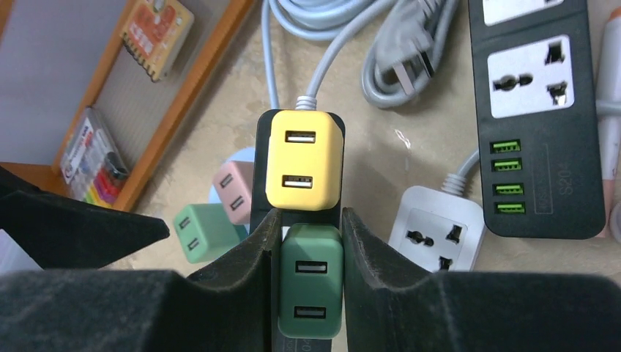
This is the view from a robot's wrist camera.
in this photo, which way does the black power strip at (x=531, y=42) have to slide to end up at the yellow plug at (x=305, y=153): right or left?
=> left
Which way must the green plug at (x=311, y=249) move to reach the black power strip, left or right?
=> right
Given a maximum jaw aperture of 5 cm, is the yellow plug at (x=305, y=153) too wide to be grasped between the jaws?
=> no
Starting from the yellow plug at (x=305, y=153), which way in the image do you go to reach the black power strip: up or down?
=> up
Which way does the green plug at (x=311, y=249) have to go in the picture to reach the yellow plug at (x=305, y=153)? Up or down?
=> up
